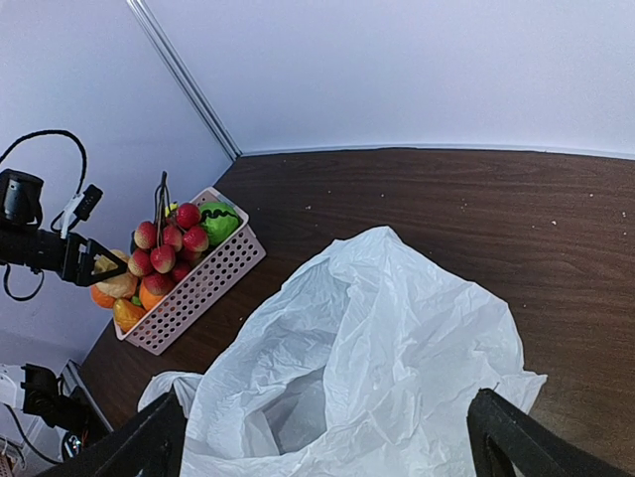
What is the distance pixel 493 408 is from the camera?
0.077 metres

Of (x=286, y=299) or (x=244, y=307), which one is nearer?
(x=286, y=299)

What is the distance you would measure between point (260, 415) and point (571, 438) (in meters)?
0.317

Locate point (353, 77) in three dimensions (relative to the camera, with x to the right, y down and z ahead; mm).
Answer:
(58, -298, 581)

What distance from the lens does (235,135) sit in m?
0.891

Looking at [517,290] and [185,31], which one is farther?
[185,31]

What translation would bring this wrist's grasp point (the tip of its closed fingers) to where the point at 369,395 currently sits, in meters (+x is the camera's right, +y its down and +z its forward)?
(0.029, 0.049, 0.111)

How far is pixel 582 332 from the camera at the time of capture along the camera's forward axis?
278 millimetres

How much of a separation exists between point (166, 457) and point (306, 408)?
31.0 cm

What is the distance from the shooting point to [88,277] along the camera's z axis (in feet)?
1.263

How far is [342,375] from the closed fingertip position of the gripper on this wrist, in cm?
16.1

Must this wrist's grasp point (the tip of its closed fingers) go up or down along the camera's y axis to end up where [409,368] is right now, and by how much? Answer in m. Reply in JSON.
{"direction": "down", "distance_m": 0.032}

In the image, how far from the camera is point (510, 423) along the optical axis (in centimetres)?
6.7

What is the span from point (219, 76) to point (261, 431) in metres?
0.754

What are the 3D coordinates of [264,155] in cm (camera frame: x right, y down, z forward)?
(-14.9, -20.8, 84.2)

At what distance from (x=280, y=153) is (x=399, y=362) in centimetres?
68.9

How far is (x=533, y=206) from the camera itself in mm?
413

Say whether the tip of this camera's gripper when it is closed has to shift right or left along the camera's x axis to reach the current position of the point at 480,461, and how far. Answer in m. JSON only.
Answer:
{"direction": "right", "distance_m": 0.046}

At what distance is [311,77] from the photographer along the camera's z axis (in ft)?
2.046

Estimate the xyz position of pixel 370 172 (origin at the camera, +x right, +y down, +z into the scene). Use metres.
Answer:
(0.089, -0.119, 0.613)

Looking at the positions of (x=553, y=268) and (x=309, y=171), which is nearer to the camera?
(x=553, y=268)

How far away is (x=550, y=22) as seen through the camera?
0.333 m

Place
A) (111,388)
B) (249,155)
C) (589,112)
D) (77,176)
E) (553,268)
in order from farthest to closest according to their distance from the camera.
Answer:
(249,155)
(77,176)
(111,388)
(589,112)
(553,268)

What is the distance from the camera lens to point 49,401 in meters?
0.381

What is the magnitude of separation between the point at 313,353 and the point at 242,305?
18.5cm

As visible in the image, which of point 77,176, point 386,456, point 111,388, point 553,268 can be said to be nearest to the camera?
point 386,456

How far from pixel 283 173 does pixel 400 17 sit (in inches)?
16.27
